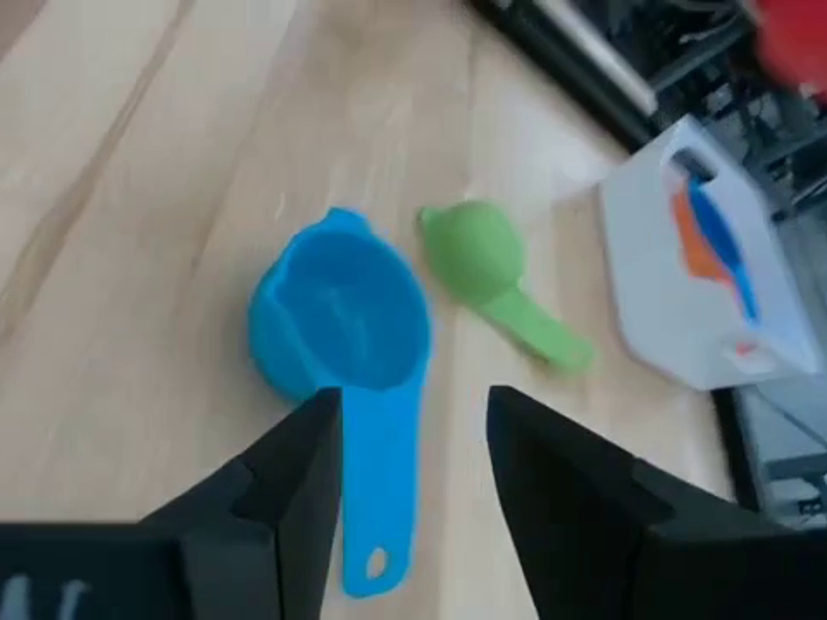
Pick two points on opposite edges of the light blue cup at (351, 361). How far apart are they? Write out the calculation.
Real size ≈ 11.0 cm
Opposite edges: (301, 232), (413, 521)
Size in the image = sqrt((413 - 301)^2 + (521 - 232)^2) = 310 px
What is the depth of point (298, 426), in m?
0.086
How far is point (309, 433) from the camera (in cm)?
8.3
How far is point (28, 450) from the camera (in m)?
0.161
